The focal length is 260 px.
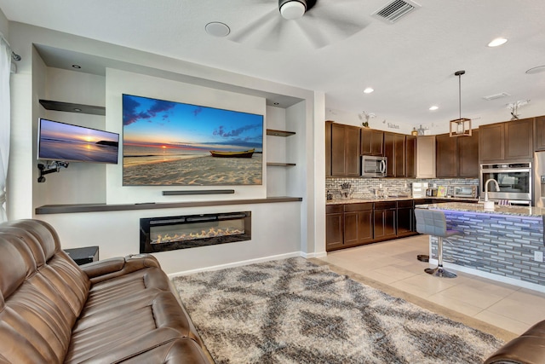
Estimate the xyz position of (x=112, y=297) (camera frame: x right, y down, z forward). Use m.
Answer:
(-1.10, 0.79, 1.77)

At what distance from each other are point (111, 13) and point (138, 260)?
90.6 inches

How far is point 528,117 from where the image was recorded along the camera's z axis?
5.21 meters

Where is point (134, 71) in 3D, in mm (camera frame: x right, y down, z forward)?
(-1738, -1390, 3238)

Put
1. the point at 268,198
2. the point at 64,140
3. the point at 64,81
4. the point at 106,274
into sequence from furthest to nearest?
1. the point at 268,198
2. the point at 64,81
3. the point at 64,140
4. the point at 106,274

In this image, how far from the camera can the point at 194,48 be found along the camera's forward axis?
3035 mm

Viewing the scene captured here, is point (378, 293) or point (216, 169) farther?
point (216, 169)

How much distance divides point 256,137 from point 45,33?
269 cm

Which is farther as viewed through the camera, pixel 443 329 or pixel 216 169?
pixel 216 169

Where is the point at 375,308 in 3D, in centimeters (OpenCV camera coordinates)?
(100, 123, 252)

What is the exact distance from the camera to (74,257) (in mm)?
2311

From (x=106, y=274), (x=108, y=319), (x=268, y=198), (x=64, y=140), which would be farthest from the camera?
(x=268, y=198)

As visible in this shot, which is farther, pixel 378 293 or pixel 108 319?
pixel 378 293

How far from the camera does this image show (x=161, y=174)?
136 inches

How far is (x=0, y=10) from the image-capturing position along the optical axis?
2367mm

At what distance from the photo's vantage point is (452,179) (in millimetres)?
6559

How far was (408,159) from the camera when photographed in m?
6.42

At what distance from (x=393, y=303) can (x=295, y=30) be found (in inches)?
116

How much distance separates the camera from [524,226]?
3.15 metres

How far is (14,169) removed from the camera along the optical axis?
8.16 ft

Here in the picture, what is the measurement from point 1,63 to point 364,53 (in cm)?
361

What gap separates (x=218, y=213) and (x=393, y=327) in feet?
8.27

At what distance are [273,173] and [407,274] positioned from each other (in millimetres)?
2609
